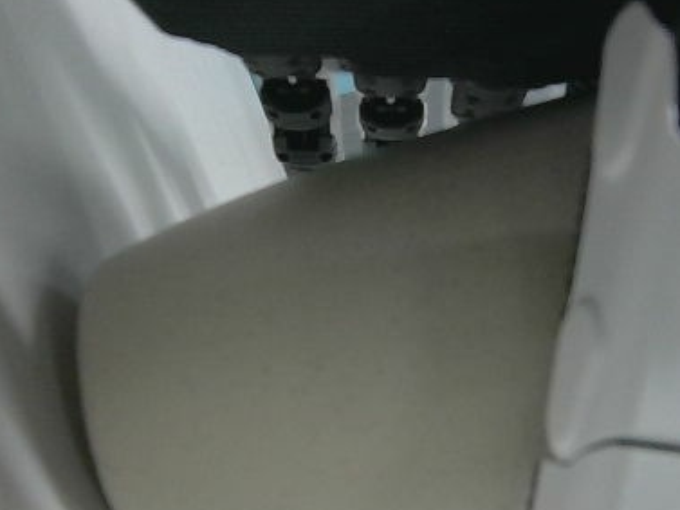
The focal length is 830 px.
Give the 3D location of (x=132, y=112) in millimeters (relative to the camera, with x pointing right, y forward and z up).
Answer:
(-56, 233, 39)

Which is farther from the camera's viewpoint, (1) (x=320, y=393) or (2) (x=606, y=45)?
(1) (x=320, y=393)

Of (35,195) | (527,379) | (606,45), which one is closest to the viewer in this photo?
(606,45)

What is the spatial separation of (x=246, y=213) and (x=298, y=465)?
0.128 ft

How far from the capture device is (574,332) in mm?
84

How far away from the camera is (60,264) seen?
0.513 feet

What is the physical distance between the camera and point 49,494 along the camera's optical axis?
0.13m

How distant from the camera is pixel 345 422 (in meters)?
0.11

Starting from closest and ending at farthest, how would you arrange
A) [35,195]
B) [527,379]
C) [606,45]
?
[606,45], [527,379], [35,195]

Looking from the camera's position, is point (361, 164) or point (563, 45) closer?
point (563, 45)

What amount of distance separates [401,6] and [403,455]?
0.188ft

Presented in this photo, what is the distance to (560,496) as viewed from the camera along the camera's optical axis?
0.09m

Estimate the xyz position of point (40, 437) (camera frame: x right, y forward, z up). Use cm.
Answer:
(-4.6, 13.0, -2.8)

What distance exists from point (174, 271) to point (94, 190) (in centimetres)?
6.5

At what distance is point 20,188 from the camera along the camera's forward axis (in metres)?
0.15

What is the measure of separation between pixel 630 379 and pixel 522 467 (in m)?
0.03

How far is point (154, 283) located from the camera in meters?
0.13

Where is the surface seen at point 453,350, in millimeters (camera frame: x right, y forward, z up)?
(15, 106, -12)

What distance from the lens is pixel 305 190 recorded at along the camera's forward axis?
0.12 m

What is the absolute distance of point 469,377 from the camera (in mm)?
106

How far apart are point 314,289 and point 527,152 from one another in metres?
0.03

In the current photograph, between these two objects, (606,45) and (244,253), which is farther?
(244,253)

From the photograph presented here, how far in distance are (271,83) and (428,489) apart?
74mm
